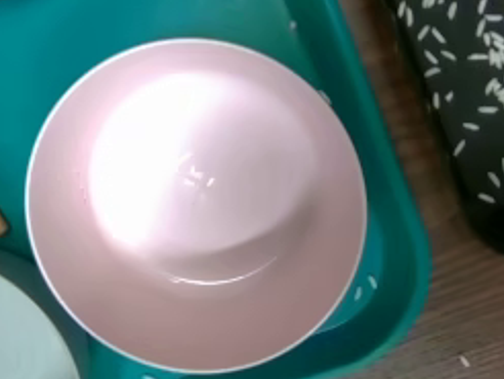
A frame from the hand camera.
Not the length, the width: how wide is the bowl at pixel [193, 199] in millimeters?
124 mm
How far away from the viewer does the bowl at pixel [193, 199] sit in millimeters?
278 mm
